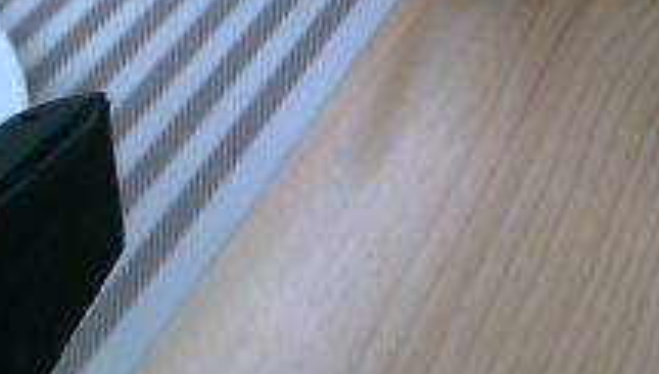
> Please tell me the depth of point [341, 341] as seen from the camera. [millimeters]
Estimated at 227 mm.
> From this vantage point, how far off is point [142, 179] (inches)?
Around 10.1 in.
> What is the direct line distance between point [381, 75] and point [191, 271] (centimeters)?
Somewhere around 10.8 cm.
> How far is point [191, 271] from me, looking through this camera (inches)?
Roughly 9.5 in from the viewpoint.
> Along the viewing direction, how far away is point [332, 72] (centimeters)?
Depth: 27.4 cm.
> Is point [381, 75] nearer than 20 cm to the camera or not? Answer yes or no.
no
